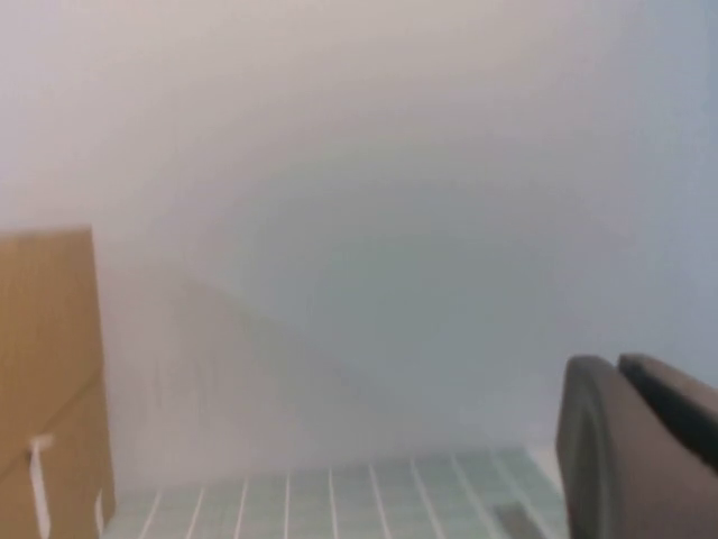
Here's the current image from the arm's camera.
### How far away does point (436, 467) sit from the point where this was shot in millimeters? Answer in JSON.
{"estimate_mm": 705}

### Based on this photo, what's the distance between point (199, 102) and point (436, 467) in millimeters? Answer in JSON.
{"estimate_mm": 434}

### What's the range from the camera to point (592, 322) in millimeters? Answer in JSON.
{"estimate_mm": 696}

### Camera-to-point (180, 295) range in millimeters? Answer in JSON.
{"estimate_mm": 662}

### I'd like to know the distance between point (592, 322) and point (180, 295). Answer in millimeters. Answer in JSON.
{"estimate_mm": 416}

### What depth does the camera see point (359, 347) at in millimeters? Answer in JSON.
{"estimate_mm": 683}

